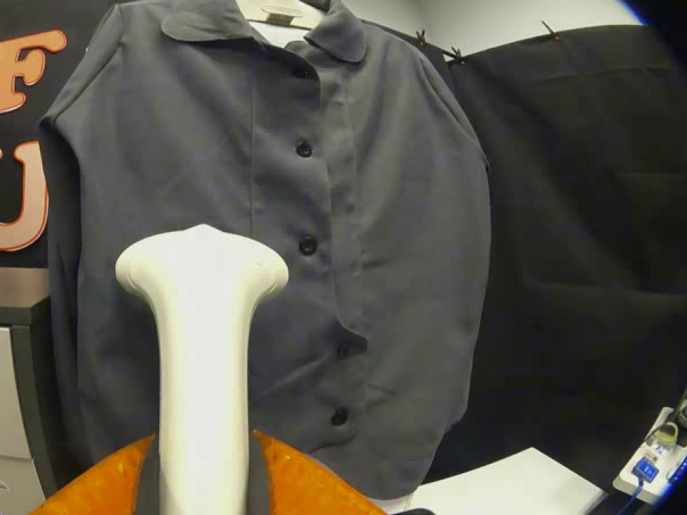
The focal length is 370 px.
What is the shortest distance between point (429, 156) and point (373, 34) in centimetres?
21.0

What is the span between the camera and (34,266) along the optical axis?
701 mm

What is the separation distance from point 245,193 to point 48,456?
0.33 m

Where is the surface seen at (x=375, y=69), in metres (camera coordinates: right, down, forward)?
(0.061, -0.253, 0.399)

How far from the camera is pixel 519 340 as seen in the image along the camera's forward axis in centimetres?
119.2

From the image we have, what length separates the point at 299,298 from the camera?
0.32 m

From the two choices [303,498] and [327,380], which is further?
[327,380]

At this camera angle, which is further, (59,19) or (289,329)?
(59,19)

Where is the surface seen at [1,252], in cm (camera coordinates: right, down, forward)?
(-85.1, -3.3, 65.4)

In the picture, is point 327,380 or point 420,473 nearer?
point 327,380

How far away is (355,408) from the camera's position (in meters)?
0.34

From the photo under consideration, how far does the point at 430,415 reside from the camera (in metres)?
0.39

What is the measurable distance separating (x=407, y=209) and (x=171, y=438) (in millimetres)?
341

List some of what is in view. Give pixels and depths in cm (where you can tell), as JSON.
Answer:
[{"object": "dark grey buttoned shirt", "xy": [263, 237]}, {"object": "white hanger", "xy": [274, 0]}, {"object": "white garment steamer", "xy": [200, 395], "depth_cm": 11.2}]

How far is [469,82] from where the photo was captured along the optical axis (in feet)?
4.53

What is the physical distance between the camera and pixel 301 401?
314 millimetres

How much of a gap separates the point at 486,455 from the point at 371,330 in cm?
123.7

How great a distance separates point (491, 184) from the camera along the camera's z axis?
132.9 centimetres
